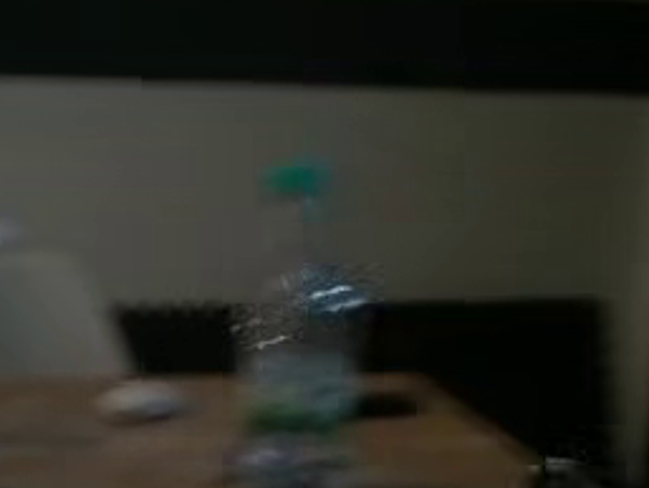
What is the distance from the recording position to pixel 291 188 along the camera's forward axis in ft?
2.05

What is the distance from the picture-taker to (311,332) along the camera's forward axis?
60.1 centimetres

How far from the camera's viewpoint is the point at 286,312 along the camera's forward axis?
60.9cm

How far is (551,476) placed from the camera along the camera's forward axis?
0.372 feet
